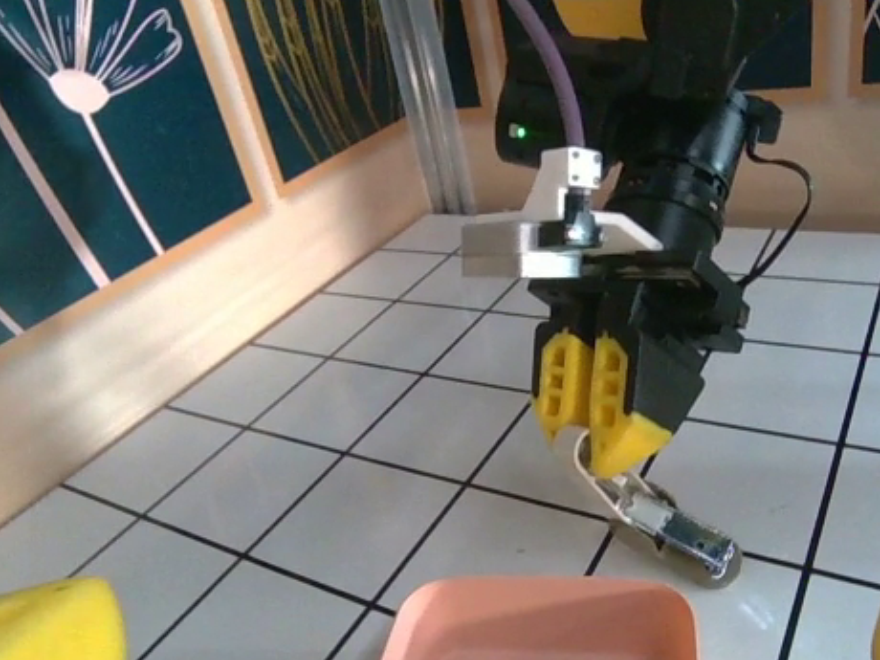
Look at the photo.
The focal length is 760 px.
In the approach direction, what's the distance between the fingertips and the stapler at [662, 521] in cm? A rough figure will do.
Answer: About 24 centimeters.
Does reaching the stapler at [662, 521] mean moving the hand left or right?
Answer: Right.
